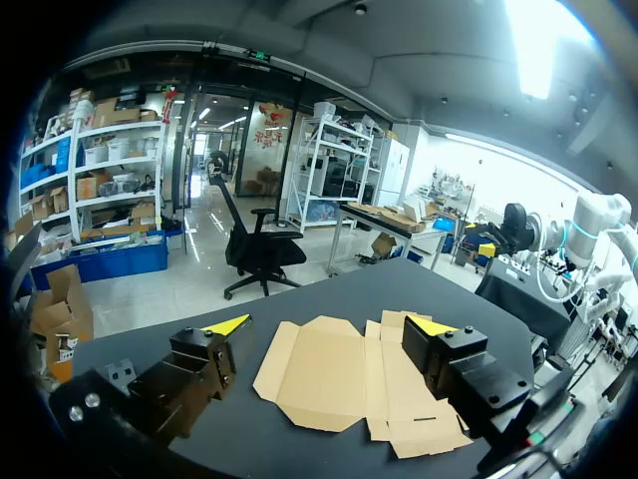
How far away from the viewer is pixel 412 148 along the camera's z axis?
4.03 meters

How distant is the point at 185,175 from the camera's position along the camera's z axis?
1798 millimetres

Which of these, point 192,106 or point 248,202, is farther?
point 248,202

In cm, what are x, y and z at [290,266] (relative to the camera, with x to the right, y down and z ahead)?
(-38.7, 20.7, 214.5)

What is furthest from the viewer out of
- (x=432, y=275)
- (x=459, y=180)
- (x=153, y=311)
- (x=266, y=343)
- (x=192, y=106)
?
(x=459, y=180)

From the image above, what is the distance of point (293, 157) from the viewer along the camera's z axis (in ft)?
10.16

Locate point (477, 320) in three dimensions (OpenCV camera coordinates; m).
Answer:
(0.479, 0.238, 0.522)

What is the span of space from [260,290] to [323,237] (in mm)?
1665

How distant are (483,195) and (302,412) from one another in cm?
490.3

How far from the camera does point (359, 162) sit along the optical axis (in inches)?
137.13

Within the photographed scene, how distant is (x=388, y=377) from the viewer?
0.33 metres

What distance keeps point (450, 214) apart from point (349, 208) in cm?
316.7

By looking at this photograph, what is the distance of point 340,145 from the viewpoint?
2.89 meters

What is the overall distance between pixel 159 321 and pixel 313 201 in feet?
8.43

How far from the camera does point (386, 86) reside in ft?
9.85

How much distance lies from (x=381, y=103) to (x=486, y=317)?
4232 mm

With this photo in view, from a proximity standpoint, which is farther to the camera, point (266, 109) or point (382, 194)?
point (382, 194)

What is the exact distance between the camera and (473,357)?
0.06m

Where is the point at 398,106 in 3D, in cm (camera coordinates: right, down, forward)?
(143.7, -288.2, 343.3)

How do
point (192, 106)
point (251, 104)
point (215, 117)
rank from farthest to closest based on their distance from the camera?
point (215, 117) → point (251, 104) → point (192, 106)

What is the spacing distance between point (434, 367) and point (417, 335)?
21 millimetres

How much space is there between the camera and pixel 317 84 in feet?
8.76
